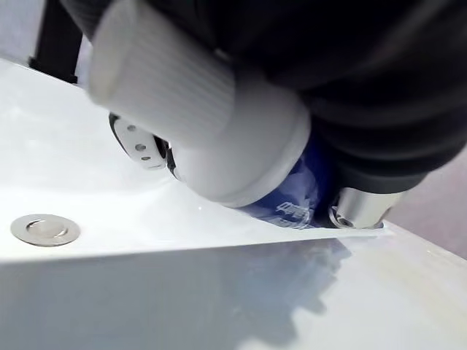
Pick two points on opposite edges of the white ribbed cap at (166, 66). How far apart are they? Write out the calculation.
True span ~ 2.6 cm
Endpoints: (136, 124), (185, 33)
Apparent span = sqrt((185 - 136)**2 + (124 - 33)**2) = 103 px
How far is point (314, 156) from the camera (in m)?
0.079
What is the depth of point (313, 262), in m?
0.216
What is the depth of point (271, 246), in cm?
21.6
